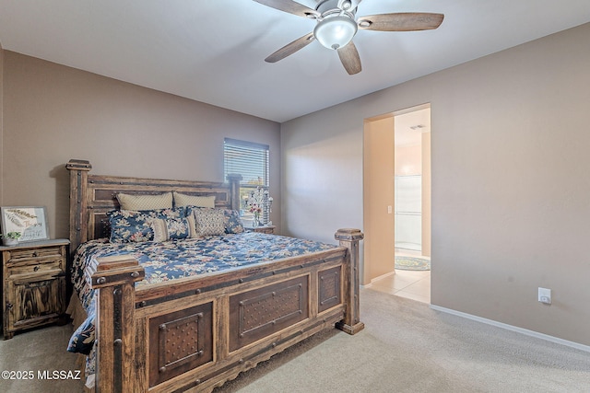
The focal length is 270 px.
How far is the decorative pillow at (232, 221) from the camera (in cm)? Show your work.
Opposite edges: (233, 209), (233, 233)
True size ≈ 32.8 cm
Size in the image = 233 − 209 = 24 px
Distance = focal length × true size / size in the image = 270 × 32.8 / 24 = 369.0 cm
